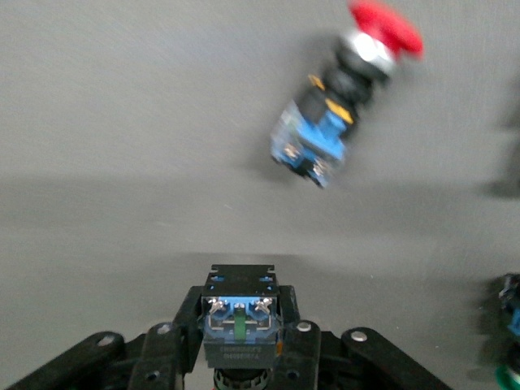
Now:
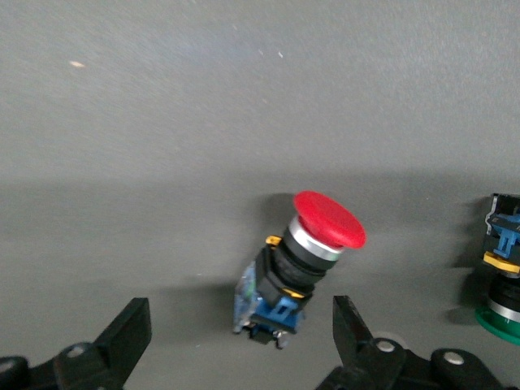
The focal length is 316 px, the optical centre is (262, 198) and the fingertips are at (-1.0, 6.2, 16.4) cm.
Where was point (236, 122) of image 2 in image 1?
out of view
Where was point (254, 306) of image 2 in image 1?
[298, 128]
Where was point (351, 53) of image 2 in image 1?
out of view
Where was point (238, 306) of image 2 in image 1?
[276, 143]
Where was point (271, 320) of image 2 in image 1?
[315, 145]
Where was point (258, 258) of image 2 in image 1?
[299, 93]
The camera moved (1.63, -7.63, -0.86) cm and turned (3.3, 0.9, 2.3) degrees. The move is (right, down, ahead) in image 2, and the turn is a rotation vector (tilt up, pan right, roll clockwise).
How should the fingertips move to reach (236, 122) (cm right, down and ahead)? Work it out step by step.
In image 1: out of view, so can't triangulate
Depth by eye ≈ 16.9 cm
Right of the camera = (x - centre x) · depth / focal length = (236 - 262) · 16.9 / 316 = -1.4 cm
Down from the camera = (y - centre y) · depth / focal length = (122 - 198) · 16.9 / 316 = -4.1 cm
From the fingertips = (right, down, depth) - fingertips = (-1.4, -4.1, 16.9) - (-1.0, 6.2, 16.4) = (-0.4, -10.3, 0.5) cm
If I closed now, would that point be between the fingertips? no
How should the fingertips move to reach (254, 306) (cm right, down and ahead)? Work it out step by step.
In image 1: (298, 128)
Lens distortion: small
Corrected for the turn = (298, 128) rotated by (-3.3, -0.9, -2.3) degrees = (290, 146)
Disparity in y = 146 - 306 = -160 px
Pixels from centre = 146 - 198 = -52 px
Depth = (focal length · move down - pixels from centre · move ahead) / disparity = (316 · (-7.63) - (-52) · (-0.86)) / (-160) = (-2411.08 - 44.72) / (-160) = -2455.8 / (-160) = 15.3 cm
Right of the camera = (x - centre x) · depth / focal length = (254 - 262) · 15.3 / 316 = -0.4 cm
Down from the camera = (y - centre y) · depth / focal length = (306 - 198) · 15.3 / 316 = 5.2 cm
From the fingertips = (right, down, depth) - fingertips = (-0.4, 5.2, 15.3) - (-1.0, 6.2, 16.4) = (0.6, -1.0, -1.1) cm
If I closed now, would that point be between the fingertips? maybe
